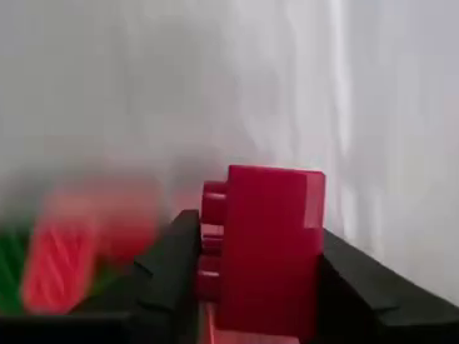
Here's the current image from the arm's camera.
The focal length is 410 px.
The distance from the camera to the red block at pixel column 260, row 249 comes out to 7.8 cm.
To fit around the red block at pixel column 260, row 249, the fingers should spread 2.4 cm.
